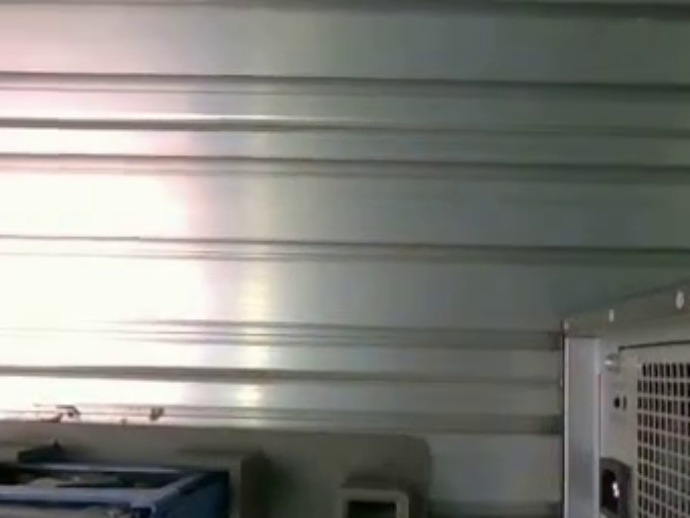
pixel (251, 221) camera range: 0.384 metres
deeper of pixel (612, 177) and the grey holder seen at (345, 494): pixel (612, 177)
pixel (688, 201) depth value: 0.374 metres
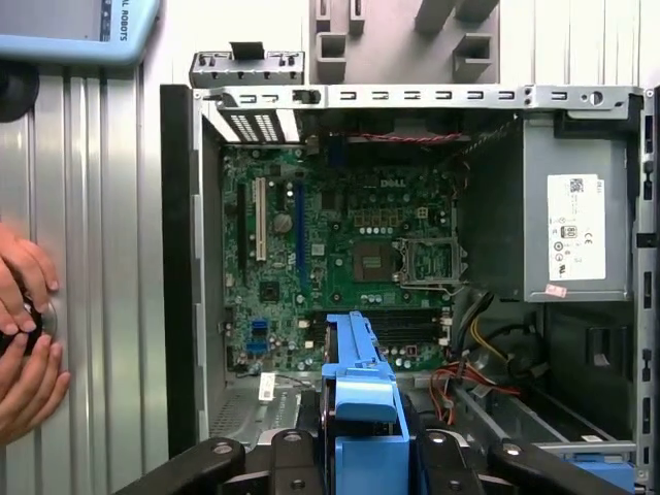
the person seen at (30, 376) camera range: 0.413 metres
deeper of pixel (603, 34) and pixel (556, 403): pixel (603, 34)
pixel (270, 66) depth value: 0.317 metres
